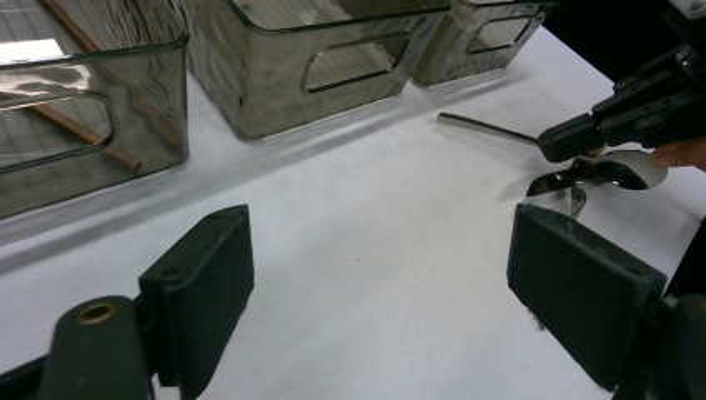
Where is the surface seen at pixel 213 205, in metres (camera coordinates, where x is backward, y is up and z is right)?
(-0.192, -0.003, -0.074)

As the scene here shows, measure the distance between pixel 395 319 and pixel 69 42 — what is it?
25.1cm

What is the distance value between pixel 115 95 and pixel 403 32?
6.63 inches

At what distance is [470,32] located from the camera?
286 millimetres

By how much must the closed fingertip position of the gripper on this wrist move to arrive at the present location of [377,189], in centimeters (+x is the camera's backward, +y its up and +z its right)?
(-12.1, 1.5, 0.6)

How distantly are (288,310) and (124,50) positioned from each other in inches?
5.01

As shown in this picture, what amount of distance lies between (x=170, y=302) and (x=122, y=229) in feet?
0.440

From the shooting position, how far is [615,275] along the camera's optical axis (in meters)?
0.068

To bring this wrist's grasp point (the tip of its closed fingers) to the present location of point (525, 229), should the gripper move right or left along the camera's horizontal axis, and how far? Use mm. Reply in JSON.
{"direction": "right", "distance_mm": 34}

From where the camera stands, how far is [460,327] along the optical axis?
0.197 m

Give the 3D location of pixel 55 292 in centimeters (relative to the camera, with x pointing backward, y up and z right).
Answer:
(-14.7, -3.8, -12.2)

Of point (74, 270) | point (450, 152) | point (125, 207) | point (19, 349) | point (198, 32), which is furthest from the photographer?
point (450, 152)

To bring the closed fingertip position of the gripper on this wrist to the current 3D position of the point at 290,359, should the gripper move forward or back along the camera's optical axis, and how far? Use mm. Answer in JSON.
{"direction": "forward", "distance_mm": 48}

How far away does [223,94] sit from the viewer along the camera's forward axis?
0.213m

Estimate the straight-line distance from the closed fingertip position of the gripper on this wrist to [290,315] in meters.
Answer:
0.085

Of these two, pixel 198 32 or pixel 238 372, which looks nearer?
pixel 238 372

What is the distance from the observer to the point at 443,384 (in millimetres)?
176

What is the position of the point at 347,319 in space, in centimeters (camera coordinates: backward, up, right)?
(-18.0, -5.9, -0.3)

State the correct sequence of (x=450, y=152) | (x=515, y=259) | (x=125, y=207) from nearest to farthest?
(x=515, y=259), (x=125, y=207), (x=450, y=152)

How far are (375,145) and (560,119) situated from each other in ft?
0.750

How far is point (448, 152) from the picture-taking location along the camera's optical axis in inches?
11.02

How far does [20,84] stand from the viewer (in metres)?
0.117

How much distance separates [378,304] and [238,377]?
0.248ft

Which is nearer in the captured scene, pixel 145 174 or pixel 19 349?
pixel 19 349

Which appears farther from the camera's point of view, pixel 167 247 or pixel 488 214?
pixel 488 214

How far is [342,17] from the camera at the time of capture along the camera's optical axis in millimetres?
331

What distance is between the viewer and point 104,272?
0.157 metres
